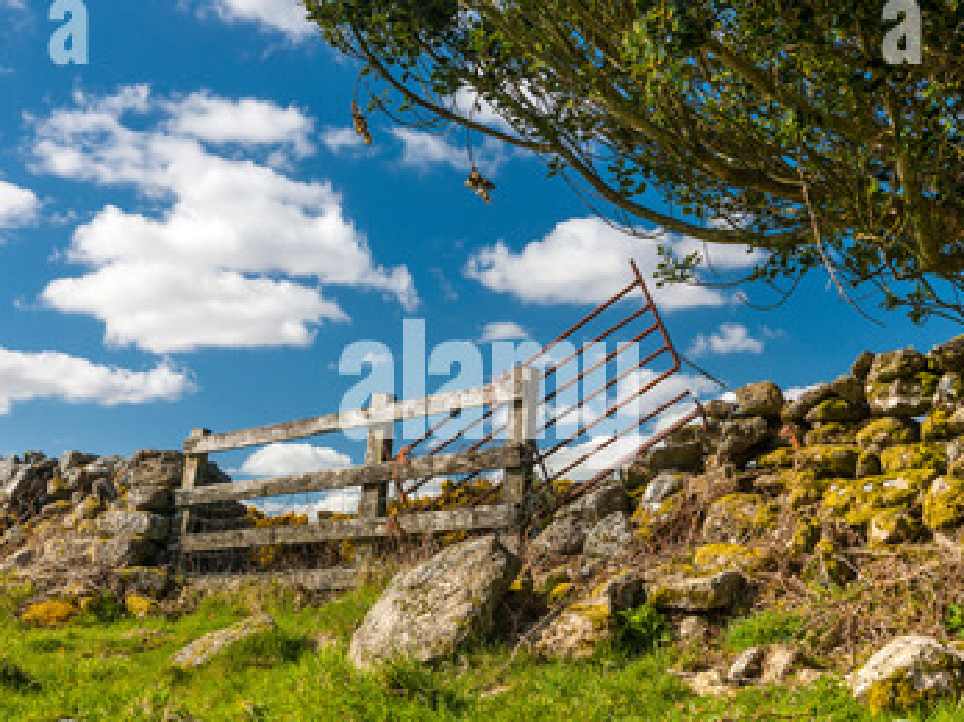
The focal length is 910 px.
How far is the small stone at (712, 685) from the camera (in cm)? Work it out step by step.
Edge pixels: (685, 684), (731, 684)
Physical size ~ 35.3 cm
Size in pixels = 731 - 685 = 46 px
Depth = focal length * physical size / size in pixels = 910 * 35.3 / 46 = 698.3 cm
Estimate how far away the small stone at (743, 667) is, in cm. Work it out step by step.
Edge pixels: (726, 672), (761, 672)
Physical size ~ 26.7 cm
Size in pixels = 761 - 726 = 35 px
Depth = focal length * physical size / size in pixels = 910 * 26.7 / 35 = 694.2 cm
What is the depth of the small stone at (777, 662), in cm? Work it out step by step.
Edge pixels: (762, 662), (797, 662)
Physical size ~ 26.3 cm
Size in pixels = 797 - 762 = 35 px
Depth = focal length * physical size / size in pixels = 910 * 26.3 / 35 = 683.8 cm
